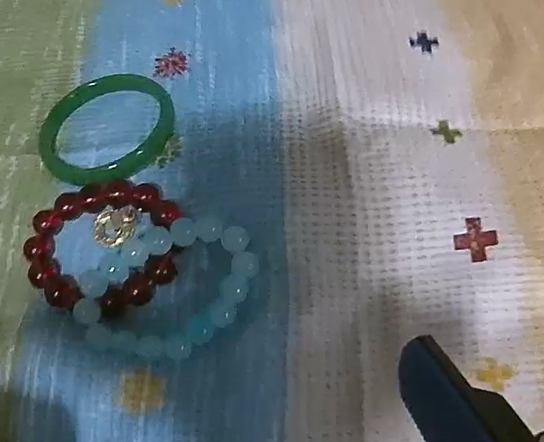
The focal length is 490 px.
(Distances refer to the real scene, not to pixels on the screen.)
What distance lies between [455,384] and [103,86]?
24.0cm

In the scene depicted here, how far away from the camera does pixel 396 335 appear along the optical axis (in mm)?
190

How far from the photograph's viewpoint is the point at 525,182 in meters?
0.217

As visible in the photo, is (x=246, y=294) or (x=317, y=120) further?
(x=317, y=120)

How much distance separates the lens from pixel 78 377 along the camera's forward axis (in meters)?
0.189

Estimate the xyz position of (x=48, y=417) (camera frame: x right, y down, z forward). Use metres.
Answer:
(-0.092, 0.085, 0.181)

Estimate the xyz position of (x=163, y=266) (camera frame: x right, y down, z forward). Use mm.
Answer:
(-47, 20, 210)

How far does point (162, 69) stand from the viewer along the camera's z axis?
0.864 feet

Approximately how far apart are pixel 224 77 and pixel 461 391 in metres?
0.210

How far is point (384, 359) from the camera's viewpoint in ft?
0.609

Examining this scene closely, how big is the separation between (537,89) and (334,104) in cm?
12.1

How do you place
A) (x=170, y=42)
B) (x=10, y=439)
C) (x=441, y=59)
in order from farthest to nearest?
(x=170, y=42) > (x=441, y=59) > (x=10, y=439)

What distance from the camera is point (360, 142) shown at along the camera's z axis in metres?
0.231

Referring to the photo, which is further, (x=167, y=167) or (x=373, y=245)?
(x=167, y=167)

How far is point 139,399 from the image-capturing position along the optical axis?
18.4 centimetres

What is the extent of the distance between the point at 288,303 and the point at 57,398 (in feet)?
0.348

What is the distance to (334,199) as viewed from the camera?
0.718 feet

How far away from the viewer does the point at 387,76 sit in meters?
0.248

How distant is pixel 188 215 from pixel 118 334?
0.062m

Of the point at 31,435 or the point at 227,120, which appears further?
the point at 227,120

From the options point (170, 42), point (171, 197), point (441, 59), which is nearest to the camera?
point (171, 197)

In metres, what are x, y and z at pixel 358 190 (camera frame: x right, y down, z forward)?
(0.039, -0.014, 0.220)

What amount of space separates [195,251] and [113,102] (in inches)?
4.08
